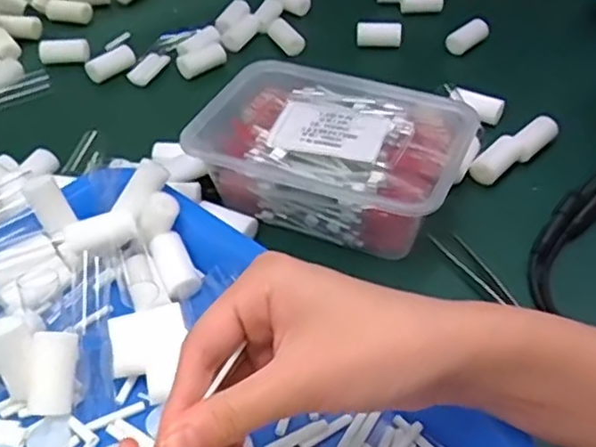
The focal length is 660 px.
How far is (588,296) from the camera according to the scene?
0.449 metres

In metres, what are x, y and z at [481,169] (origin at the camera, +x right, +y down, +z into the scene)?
(0.132, -0.039, 0.475)

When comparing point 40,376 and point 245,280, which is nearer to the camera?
point 245,280

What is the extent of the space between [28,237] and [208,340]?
0.667ft

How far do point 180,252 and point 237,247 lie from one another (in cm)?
4.3

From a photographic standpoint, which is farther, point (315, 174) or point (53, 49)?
point (53, 49)

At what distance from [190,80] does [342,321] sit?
1.306 feet

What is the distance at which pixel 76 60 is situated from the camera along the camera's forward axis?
608mm

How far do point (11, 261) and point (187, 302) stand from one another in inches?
4.30

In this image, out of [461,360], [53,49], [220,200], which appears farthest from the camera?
[53,49]

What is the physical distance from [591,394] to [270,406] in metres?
0.127

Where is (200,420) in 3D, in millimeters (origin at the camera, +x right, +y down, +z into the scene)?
(-35, 70, 236)

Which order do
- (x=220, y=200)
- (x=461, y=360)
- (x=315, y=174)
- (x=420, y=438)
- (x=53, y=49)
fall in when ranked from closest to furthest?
(x=461, y=360) < (x=420, y=438) < (x=315, y=174) < (x=220, y=200) < (x=53, y=49)

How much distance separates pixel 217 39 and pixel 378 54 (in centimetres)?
15.2

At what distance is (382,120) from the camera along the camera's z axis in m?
0.433

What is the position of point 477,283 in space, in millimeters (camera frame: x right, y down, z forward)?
(109, 37, 402)

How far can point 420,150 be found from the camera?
1.458 ft

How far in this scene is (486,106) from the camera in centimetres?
52.4

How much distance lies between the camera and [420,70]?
633 millimetres

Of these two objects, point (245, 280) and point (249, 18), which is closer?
point (245, 280)

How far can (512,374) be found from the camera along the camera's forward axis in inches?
10.03

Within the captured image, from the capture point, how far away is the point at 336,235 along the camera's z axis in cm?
42.7

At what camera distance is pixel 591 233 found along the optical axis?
43.1 centimetres
